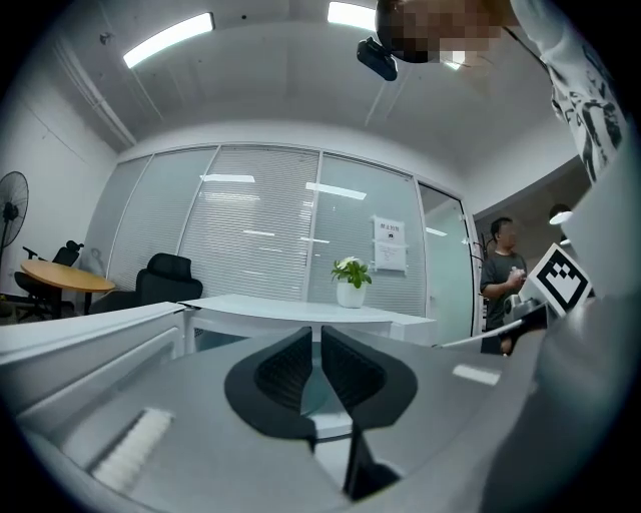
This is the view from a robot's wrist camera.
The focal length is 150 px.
distance from camera to the point at <212, 148> (meters)? 1.23
Distance of the point at <315, 257> from the lens (meters)? 1.14
For this image, determine the depth of the point at <257, 173>. (in meters) 1.23
Straight-line distance, the point at <382, 204> to the point at <212, 148> (meters)? 1.86
i need the depth for the point at <382, 204>
(in meters) 1.34
the depth at the point at <389, 279> (meters)? 1.19
